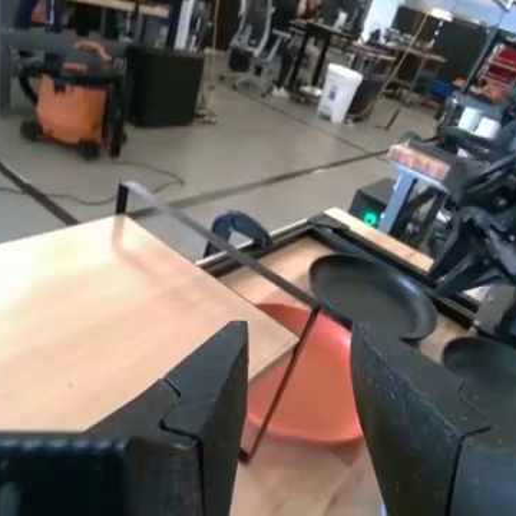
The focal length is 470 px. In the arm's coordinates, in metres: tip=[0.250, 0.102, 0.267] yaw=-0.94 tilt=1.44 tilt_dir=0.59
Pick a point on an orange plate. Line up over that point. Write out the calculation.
Orange plate: pixel (316, 417)
Where the gripper would land: below the picture
Gap right in the picture ≈ 0.119 m
Gap up in the picture ≈ 0.250 m
Picture right, in the arm's axes = (cos(yaw), sin(yaw)) = (cos(-0.94), sin(-0.94)) = (0.590, -0.808)
Picture up, in the arm's axes = (-sin(yaw), cos(yaw)) = (0.808, 0.590)
Move = gap right × picture right + gap up × picture up = 0.119 × (0.590, -0.808) + 0.250 × (0.808, 0.590) = (0.272, 0.051) m
New position = tip + move = (0.250, 0.102) + (0.272, 0.051) = (0.522, 0.153) m
Length of the move = √(0.272² + 0.051²) = 0.277 m
Lined up before the move (within 0.02 m)? 0.277 ≥ 0.02, so no
